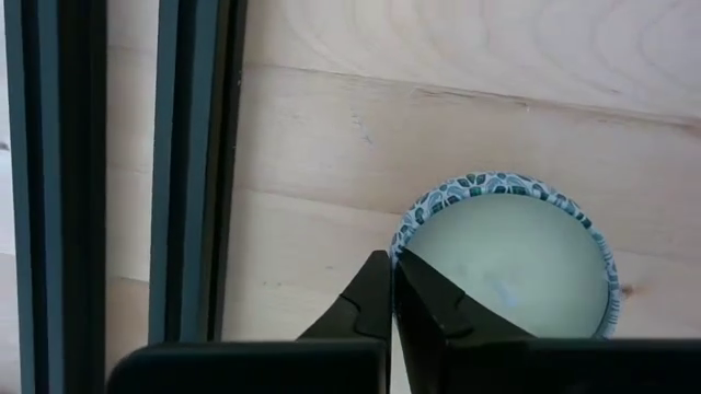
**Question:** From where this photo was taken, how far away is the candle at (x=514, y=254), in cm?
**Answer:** I'd estimate 11.8cm.

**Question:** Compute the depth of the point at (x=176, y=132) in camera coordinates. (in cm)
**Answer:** 12.0cm or so.

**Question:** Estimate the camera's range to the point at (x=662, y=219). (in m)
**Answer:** Looks like 0.117m.

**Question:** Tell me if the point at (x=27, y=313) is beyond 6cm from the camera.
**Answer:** Yes

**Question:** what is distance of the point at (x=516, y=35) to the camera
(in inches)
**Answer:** It's 4.4in away.

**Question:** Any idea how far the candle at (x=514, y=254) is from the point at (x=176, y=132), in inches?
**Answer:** About 4.8in, straight-line.

